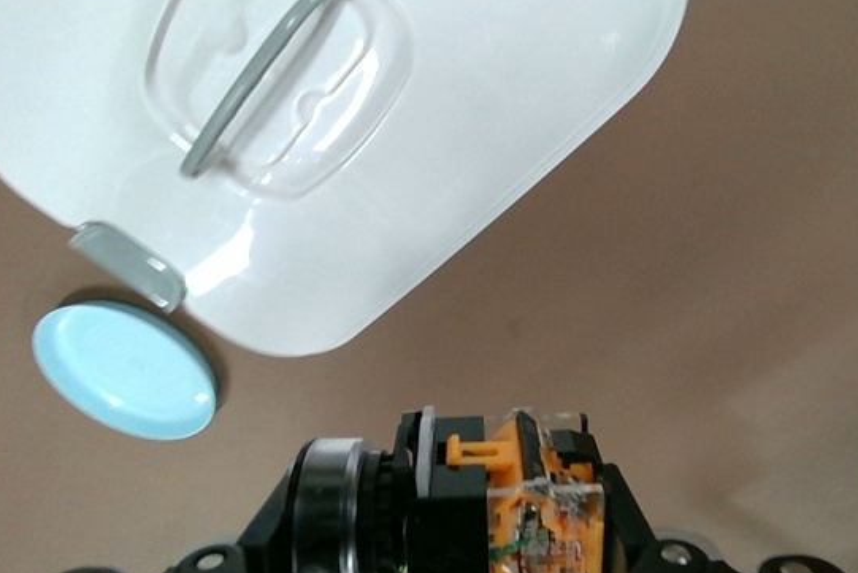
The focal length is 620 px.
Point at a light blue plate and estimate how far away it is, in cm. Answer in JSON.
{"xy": [118, 361], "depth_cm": 63.0}
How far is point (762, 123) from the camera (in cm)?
40.9
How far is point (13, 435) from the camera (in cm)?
74.7
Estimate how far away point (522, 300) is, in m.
0.520
